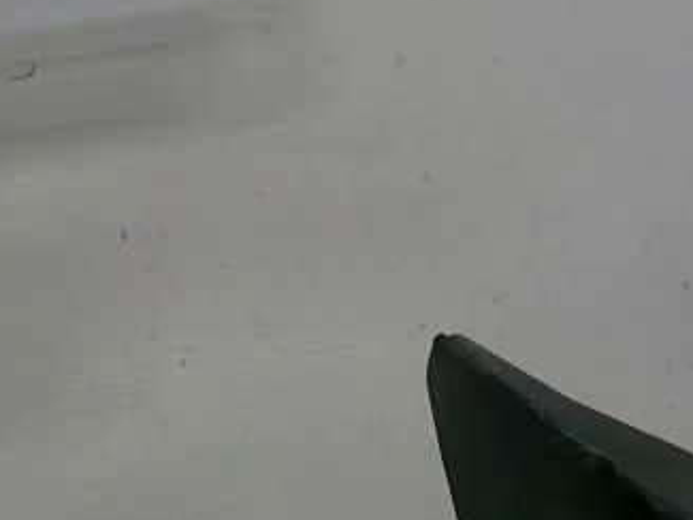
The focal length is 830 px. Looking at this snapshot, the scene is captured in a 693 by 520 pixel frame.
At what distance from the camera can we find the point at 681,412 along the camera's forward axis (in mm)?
453

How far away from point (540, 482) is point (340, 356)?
29.0 cm

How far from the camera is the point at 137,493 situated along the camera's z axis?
1.125 feet

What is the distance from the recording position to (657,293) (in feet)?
1.534

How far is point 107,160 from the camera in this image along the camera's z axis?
0.374 metres

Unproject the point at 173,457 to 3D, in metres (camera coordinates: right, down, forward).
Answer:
(-0.074, 0.084, 0.352)

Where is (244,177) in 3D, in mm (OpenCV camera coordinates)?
(-50, -40, 398)

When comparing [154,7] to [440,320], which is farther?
[440,320]

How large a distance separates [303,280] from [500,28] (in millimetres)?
195

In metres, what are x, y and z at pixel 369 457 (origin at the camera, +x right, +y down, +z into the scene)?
(0.009, 0.088, 0.385)

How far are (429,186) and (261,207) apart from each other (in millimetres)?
92

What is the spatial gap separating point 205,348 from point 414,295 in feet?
0.354

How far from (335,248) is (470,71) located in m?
0.134

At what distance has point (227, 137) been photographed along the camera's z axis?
400 mm

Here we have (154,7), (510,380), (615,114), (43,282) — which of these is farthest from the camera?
(615,114)

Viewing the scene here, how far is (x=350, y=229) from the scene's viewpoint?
41.1 cm

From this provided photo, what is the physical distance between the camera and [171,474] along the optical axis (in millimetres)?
350

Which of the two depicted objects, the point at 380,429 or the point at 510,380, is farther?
the point at 380,429

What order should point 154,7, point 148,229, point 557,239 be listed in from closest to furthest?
point 154,7 < point 148,229 < point 557,239

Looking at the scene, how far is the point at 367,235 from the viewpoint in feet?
1.357

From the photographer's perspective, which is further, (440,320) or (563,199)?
(563,199)

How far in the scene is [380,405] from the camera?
1.290 feet

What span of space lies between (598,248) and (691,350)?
0.072 m
